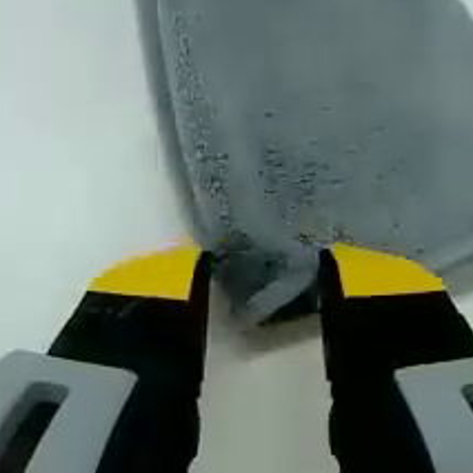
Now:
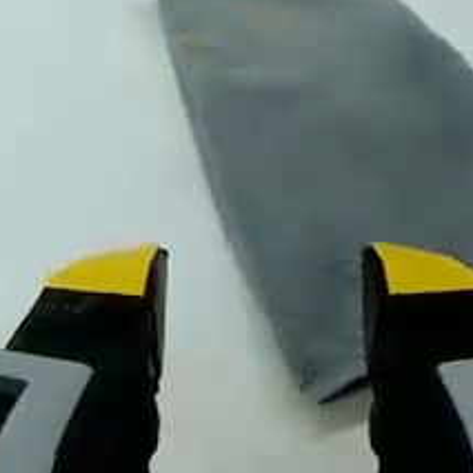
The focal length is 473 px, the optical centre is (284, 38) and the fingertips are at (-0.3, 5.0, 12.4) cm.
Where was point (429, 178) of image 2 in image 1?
[400, 86]
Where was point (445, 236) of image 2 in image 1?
[412, 156]
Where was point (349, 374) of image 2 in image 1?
[296, 291]
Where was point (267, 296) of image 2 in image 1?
[203, 163]
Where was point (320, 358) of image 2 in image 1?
[260, 263]
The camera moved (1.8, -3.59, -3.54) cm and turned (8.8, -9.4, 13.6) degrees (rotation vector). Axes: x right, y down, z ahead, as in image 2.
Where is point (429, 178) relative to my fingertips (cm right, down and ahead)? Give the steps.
Same point in image 1: (400, 86)
Lens distortion: too large to triangulate
Depth by eye: about 22.4 cm
Right of the camera: about 7.4 cm
Down from the camera: about 7.1 cm
From the fingertips = (right, down, depth) - fingertips = (7.4, 7.1, 22.4) - (-0.3, 5.0, 12.4) = (7.7, 2.1, 10.0) cm
Is that point where the fingertips would close? no
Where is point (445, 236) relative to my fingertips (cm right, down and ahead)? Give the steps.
Same point in image 1: (412, 156)
Lens distortion: too large to triangulate
Depth by eye: about 19.1 cm
Right of the camera: about 7.3 cm
Down from the camera: about 8.9 cm
From the fingertips = (right, down, depth) - fingertips = (7.3, 8.9, 19.1) - (-0.3, 5.0, 12.4) = (7.6, 3.9, 6.7) cm
Is that point where the fingertips would close? no
